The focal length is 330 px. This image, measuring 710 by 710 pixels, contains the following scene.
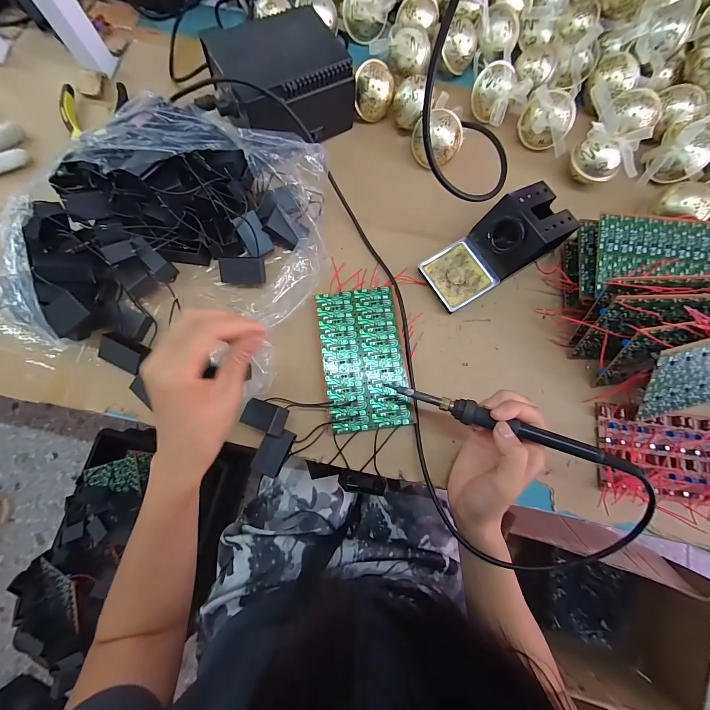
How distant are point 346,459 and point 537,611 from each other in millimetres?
938

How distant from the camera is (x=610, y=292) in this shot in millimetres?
326

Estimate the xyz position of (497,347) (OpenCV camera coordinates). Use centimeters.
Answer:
(16.7, -0.9, 38.3)

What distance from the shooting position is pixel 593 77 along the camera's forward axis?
1.405 feet

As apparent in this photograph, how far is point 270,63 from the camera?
1.163 feet

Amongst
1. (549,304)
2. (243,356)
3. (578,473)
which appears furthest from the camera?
(549,304)

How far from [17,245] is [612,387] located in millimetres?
629

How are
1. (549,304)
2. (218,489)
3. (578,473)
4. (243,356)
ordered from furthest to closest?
(218,489) > (549,304) > (578,473) > (243,356)

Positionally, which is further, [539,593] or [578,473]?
[539,593]

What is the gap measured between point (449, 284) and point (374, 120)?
252 millimetres

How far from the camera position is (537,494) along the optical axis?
348 millimetres

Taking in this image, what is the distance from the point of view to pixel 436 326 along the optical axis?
387 millimetres

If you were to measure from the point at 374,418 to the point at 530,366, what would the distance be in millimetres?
194

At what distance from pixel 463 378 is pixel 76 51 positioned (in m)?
0.629

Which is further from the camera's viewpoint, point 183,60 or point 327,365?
point 183,60

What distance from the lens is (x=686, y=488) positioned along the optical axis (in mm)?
344

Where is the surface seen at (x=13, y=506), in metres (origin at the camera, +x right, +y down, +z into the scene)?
(-1.054, 0.469, 1.006)

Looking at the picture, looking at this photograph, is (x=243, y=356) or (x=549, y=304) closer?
(x=243, y=356)

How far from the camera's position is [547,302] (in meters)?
0.395

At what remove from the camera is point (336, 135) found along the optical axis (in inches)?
17.28

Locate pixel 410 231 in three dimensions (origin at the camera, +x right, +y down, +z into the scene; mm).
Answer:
(72, -159, 421)

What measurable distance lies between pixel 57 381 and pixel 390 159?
483mm

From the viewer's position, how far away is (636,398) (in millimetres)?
343
